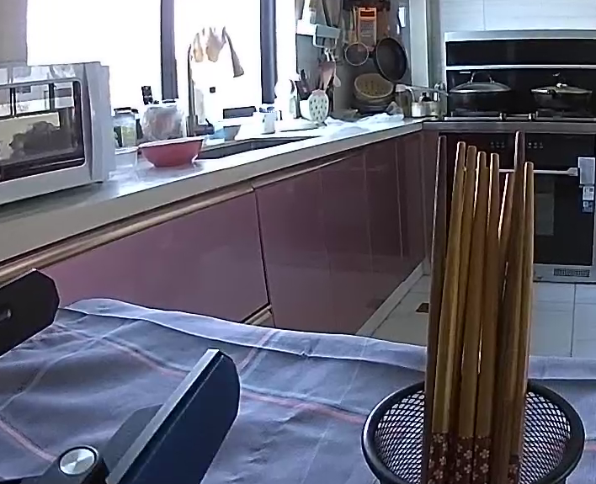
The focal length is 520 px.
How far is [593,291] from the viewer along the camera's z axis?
6.917 ft

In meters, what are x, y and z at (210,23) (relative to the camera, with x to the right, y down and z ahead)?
(-0.425, -0.921, 2.088)

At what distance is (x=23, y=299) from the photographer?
5.71 inches

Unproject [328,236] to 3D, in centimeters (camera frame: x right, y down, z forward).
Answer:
(9.8, -1.6, 165.7)

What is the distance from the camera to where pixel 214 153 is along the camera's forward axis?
1713mm

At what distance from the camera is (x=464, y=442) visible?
20.5cm

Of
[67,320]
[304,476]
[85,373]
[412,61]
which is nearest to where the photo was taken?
[304,476]

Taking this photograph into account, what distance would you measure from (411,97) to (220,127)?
128.4 cm

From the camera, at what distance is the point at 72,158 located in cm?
96.1

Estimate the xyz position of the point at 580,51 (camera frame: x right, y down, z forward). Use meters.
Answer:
(1.440, -1.012, 2.280)

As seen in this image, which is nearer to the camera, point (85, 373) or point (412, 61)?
point (85, 373)

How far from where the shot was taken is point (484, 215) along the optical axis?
235 mm

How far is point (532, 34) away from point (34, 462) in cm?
281.0

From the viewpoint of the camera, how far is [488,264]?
8.99 inches

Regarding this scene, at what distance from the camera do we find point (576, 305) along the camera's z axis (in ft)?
6.64

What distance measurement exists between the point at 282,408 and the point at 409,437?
175 mm

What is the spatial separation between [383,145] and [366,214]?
315 mm

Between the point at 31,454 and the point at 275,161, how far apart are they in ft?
3.57

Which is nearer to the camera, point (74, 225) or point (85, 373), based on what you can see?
point (85, 373)

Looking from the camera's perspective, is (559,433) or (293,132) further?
(293,132)

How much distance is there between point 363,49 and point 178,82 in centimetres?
128.4

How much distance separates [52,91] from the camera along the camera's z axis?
0.90 m

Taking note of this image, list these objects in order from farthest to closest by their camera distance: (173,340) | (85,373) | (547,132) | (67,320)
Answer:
1. (547,132)
2. (67,320)
3. (173,340)
4. (85,373)
